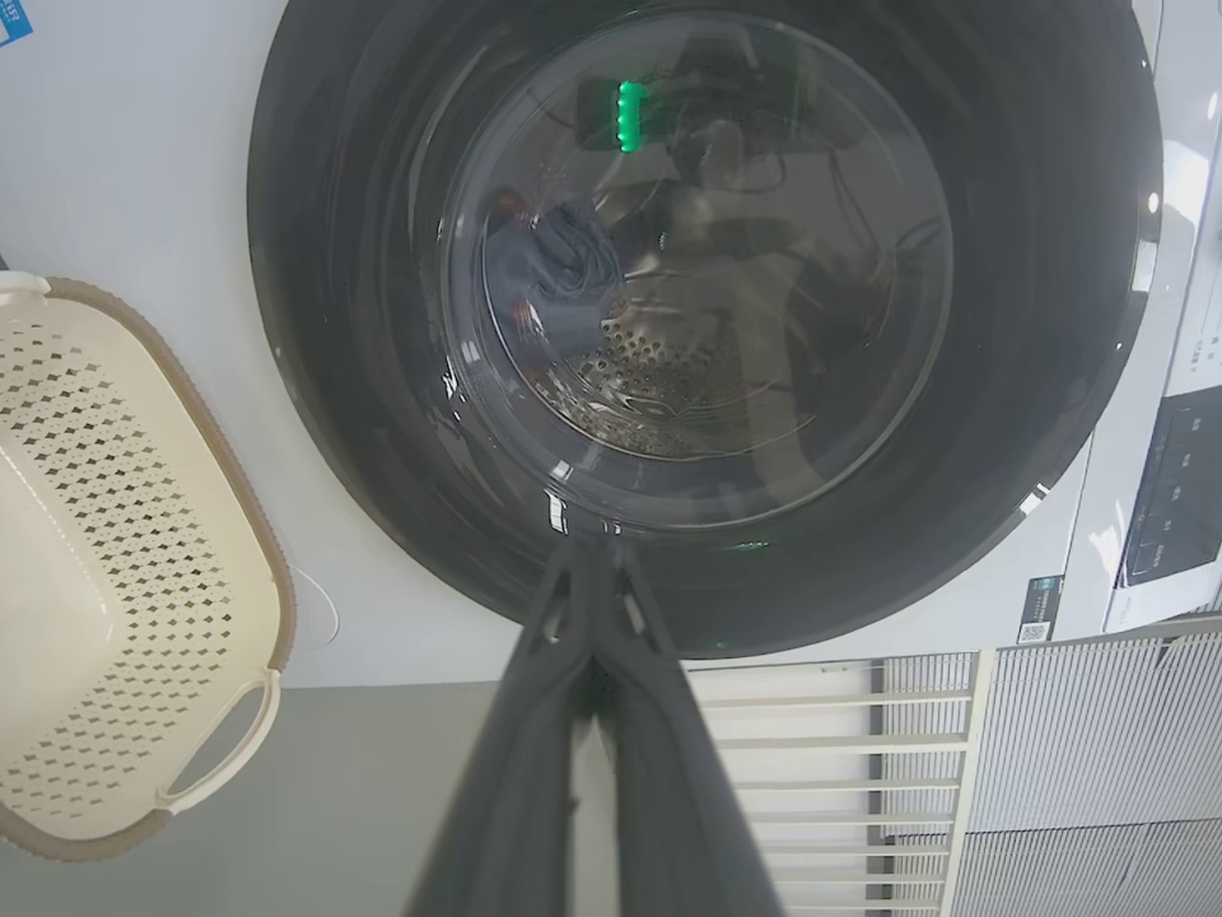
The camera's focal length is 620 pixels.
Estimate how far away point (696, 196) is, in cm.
34.9
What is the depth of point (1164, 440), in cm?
38.1
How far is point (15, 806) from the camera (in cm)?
33.5
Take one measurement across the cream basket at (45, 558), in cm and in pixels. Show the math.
True span: about 29.4 cm
Edges: (45, 278), (45, 856)
Span in the image = 856 - 278 = 578 px
